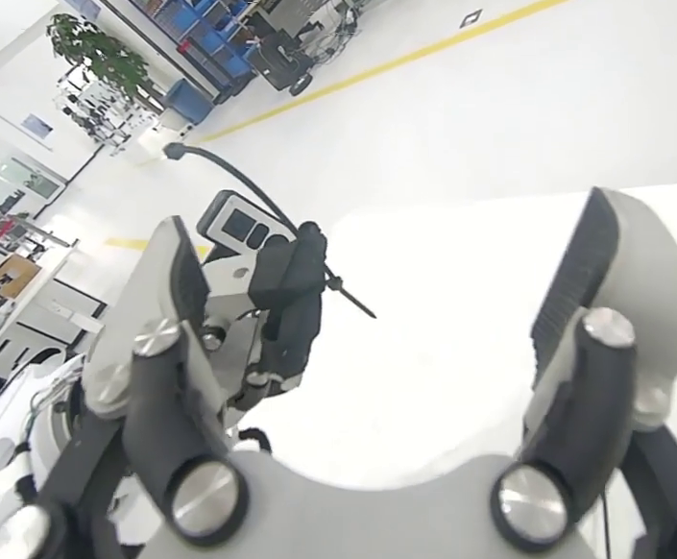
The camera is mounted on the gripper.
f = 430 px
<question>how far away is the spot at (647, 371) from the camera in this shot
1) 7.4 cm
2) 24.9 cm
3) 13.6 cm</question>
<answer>1</answer>
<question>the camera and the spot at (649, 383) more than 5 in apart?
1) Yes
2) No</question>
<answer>2</answer>
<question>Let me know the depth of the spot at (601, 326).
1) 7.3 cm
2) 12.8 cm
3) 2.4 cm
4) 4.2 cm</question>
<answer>1</answer>
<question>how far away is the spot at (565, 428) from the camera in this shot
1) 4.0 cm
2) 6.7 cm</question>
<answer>2</answer>
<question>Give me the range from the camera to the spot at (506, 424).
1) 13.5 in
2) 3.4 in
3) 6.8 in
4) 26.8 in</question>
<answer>1</answer>
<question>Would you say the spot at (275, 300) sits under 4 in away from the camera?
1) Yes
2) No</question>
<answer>2</answer>
